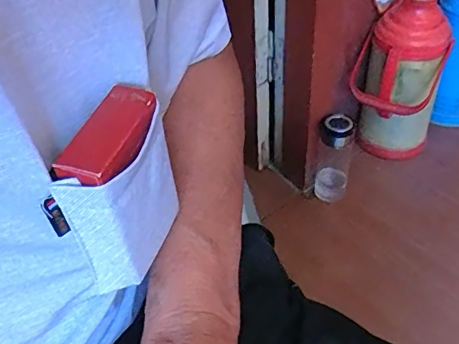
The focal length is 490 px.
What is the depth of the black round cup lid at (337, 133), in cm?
92.7
